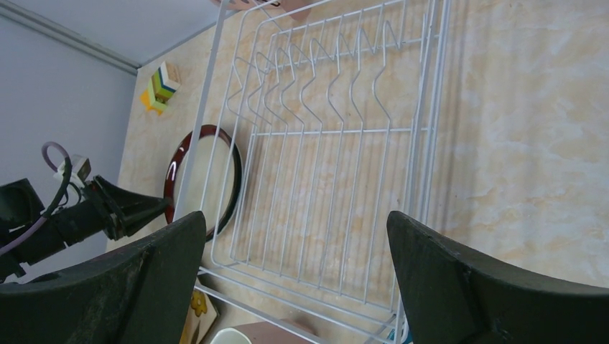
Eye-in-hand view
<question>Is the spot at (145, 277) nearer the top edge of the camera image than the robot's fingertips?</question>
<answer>no</answer>
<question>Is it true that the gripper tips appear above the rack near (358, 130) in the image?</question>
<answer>no</answer>
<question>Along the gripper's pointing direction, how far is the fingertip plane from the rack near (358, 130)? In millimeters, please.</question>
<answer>224 mm</answer>
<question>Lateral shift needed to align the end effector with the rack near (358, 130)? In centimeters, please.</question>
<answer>7.5 cm to the right</answer>
